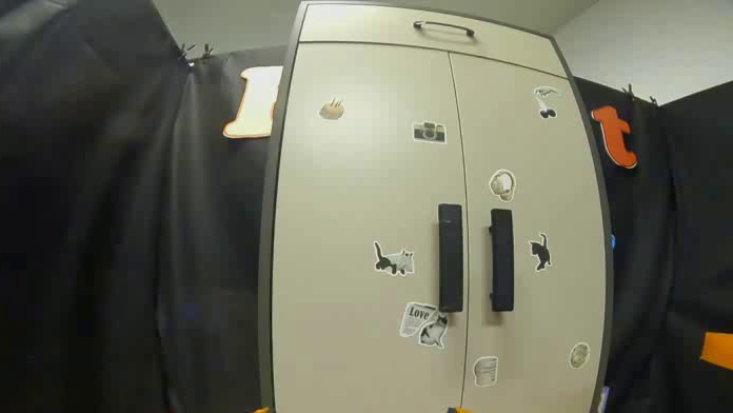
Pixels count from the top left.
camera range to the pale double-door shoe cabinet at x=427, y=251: 414 mm
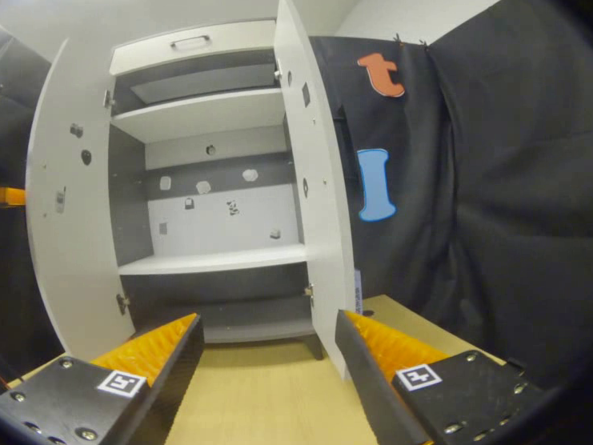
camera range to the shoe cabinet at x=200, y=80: 679 mm
